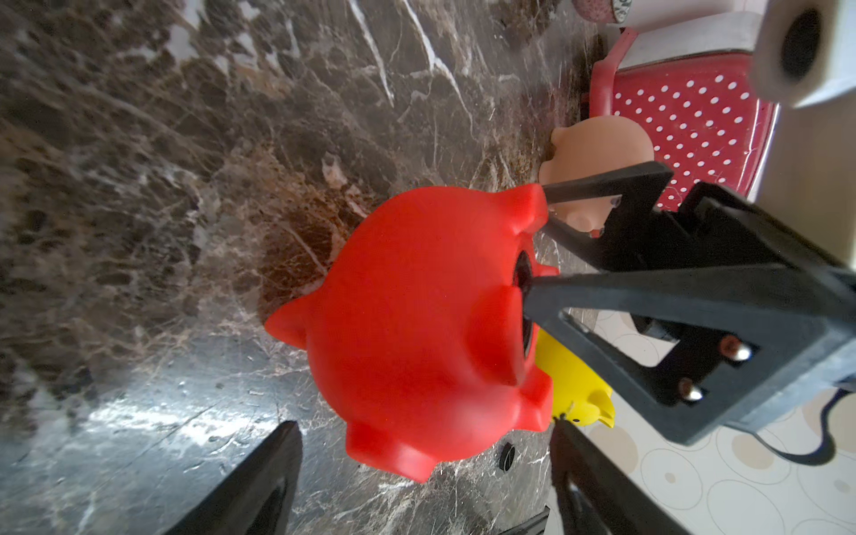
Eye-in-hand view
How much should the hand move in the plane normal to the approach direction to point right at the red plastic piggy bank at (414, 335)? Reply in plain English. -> You'd move 0.3 cm to the left and 2.4 cm up.
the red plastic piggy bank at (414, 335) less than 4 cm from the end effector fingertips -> Yep
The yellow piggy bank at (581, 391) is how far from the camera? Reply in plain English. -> It's roughly 36.1 cm from the lens.
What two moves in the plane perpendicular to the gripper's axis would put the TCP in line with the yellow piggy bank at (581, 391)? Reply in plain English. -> The sideways and vertical offset from the gripper's axis to the yellow piggy bank at (581, 391) is 18.9 cm to the right and 19.9 cm down.
